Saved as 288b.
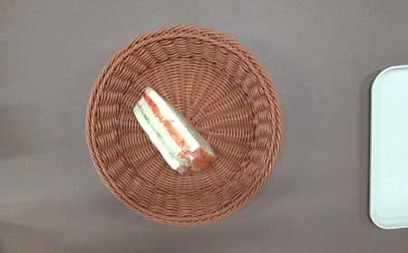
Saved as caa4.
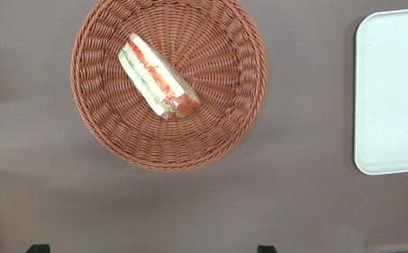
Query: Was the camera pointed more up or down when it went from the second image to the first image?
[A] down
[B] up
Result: [B] up
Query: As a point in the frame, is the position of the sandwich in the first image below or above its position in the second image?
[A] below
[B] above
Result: [A] below
